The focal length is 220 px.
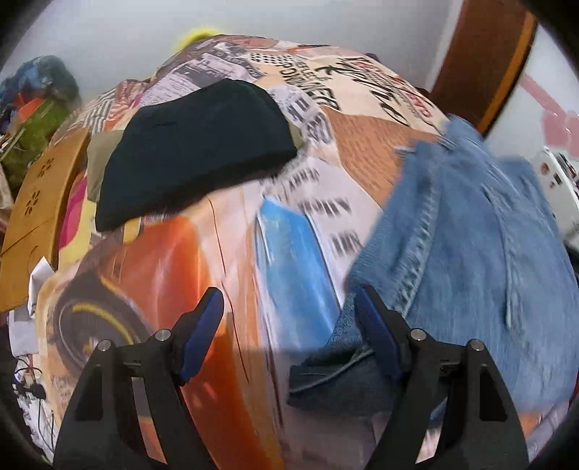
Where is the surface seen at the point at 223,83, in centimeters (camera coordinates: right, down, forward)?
(-11.3, -24.9, 29.6)

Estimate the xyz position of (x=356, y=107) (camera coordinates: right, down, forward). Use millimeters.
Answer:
(98, -186, 283)

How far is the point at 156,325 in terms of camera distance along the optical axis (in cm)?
13.8

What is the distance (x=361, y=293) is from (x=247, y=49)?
628 millimetres

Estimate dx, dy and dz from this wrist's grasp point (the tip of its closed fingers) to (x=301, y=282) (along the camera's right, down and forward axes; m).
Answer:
(0.007, -0.003, 0.007)

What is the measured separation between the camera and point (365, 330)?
9.3 centimetres

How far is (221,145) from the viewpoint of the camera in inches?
8.46

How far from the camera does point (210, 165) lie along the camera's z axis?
8.16 inches

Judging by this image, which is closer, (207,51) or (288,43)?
(207,51)

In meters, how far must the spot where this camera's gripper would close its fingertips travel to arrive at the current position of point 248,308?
0.035

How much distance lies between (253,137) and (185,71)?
1.321 ft

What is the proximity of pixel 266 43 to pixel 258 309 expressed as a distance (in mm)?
677

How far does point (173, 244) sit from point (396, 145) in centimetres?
29.5

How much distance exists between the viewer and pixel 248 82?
0.300m

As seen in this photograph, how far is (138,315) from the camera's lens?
0.135 m

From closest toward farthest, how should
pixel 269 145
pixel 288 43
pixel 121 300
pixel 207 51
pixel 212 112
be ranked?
pixel 121 300
pixel 269 145
pixel 212 112
pixel 207 51
pixel 288 43

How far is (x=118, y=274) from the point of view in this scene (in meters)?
0.149

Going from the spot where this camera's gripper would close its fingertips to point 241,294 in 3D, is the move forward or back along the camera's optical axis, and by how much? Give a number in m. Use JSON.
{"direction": "forward", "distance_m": 0.021}

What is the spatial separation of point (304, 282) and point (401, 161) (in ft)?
0.697

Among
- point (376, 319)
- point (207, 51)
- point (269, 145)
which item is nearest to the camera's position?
point (376, 319)

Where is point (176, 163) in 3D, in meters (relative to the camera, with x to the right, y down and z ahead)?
(-0.121, -0.074, 0.205)

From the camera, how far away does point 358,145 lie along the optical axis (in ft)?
0.819

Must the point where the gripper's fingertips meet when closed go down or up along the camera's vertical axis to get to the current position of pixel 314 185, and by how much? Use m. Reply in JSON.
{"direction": "up", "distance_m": 0.074}

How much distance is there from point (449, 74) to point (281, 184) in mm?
2300

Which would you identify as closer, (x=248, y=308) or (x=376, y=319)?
(x=376, y=319)

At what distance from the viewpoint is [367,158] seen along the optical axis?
0.791ft

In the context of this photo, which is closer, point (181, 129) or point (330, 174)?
point (330, 174)
